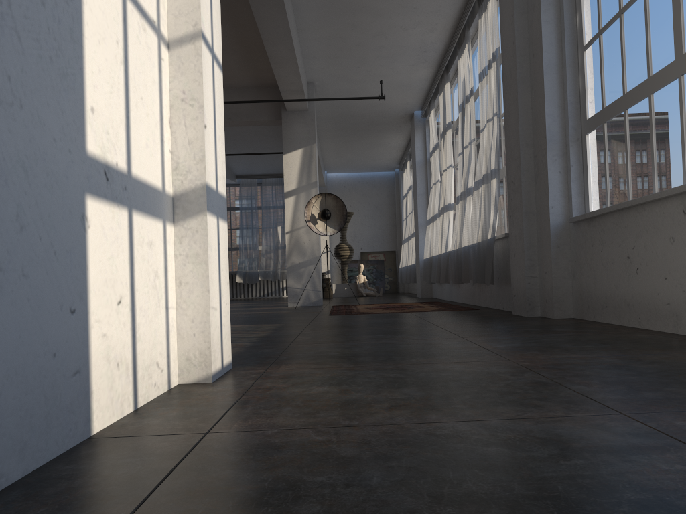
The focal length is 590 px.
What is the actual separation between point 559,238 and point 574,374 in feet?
10.3

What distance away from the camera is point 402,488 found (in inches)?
42.3

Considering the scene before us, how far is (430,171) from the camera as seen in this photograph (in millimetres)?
12604

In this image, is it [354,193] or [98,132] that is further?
[354,193]

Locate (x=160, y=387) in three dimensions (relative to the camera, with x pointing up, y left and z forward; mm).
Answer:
(-423, 749, 2140)

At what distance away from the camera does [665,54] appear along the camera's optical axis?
378cm

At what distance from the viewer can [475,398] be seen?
6.11 ft

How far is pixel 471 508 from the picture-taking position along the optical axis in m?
0.97

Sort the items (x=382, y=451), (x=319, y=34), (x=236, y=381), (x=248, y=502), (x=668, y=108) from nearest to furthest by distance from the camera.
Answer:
(x=248, y=502), (x=382, y=451), (x=236, y=381), (x=668, y=108), (x=319, y=34)

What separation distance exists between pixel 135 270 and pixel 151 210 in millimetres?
276

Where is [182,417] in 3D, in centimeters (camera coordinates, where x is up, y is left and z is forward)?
(-43, 54, 174)

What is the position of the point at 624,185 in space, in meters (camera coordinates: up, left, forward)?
(0.62, -1.90, 4.39)

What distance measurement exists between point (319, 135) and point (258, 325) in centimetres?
941

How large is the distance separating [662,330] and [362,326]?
236cm

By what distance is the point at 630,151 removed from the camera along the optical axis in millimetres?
4281

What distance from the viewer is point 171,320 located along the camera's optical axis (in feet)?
7.57

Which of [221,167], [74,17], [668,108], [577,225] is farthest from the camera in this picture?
[577,225]

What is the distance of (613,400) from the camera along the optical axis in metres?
1.76

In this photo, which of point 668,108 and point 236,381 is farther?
point 668,108

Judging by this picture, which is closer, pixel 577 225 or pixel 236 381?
pixel 236 381

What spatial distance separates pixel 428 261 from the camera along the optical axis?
11.8m

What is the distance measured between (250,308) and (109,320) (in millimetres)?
8826

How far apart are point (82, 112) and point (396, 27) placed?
297 inches
